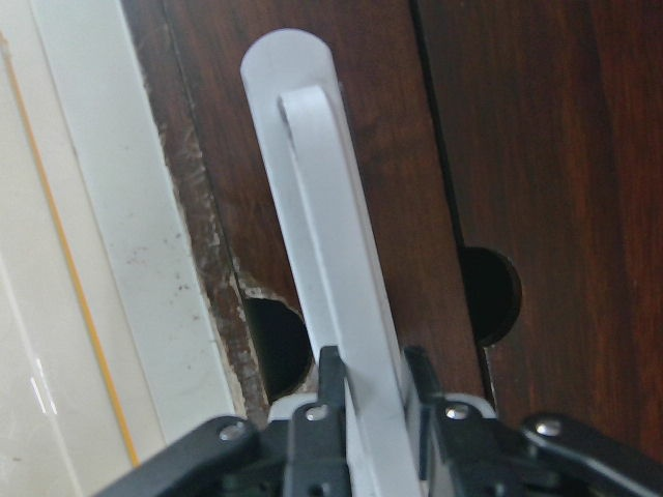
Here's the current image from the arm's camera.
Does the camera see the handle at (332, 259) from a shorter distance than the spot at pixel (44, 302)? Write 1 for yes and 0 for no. 1
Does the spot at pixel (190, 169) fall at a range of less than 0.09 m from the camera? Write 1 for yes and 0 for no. 0
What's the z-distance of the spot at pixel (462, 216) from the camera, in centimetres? 17.6 cm
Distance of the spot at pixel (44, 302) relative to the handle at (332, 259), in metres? 0.104 m
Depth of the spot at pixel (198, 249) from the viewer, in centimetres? 16.4 cm
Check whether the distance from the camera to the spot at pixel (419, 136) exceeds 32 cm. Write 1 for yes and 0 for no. 0
